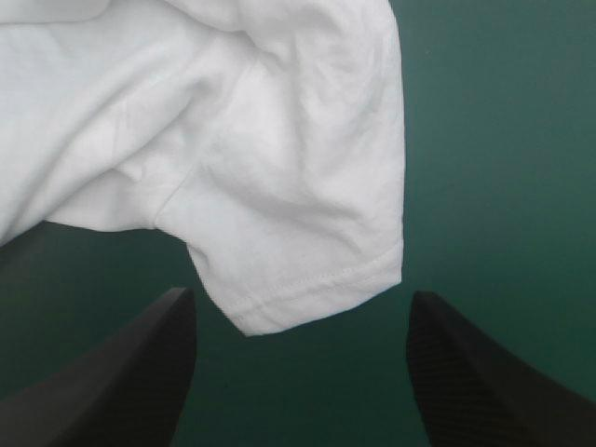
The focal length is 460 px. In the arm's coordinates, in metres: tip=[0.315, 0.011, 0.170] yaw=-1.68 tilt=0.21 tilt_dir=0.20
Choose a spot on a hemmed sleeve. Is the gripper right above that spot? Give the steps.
Hemmed sleeve: at (307, 206)
Spot straight below the gripper: (311, 243)
Offset right in the image ≈ -0.002 m
Offset up in the image ≈ 0.017 m
Image right, in the arm's axes = (cos(yaw), sin(yaw)) = (cos(-1.68), sin(-1.68)) = (-0.109, -0.994)
Image up, in the arm's axes = (-sin(yaw), cos(yaw)) = (0.994, -0.109)
Move = offset right × image right + offset up × image up = -0.002 × (-0.109, -0.994) + 0.017 × (0.994, -0.109) = (0.017, 0.000) m
New position = tip + move = (0.315, 0.011) + (0.017, 0.000) = (0.332, 0.011) m
Length of the move = √(0.017² + 0.000²) = 0.017 m
Lined up (within 0.02 m)? 0.017 < 0.02, so yes
